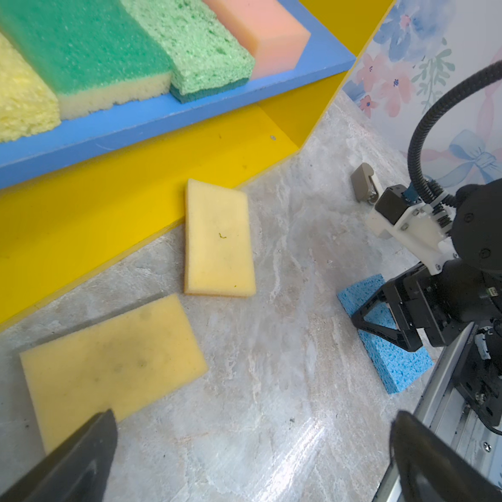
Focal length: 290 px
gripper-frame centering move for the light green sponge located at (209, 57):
25 millimeters left; 116 millimeters up
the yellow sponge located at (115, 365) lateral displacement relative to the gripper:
100 millimeters left
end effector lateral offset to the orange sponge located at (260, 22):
10 millimeters right
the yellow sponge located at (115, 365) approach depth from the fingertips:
100 millimeters
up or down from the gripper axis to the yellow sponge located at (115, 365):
down
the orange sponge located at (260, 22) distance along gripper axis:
205 millimeters
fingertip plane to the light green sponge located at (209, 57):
159 millimeters
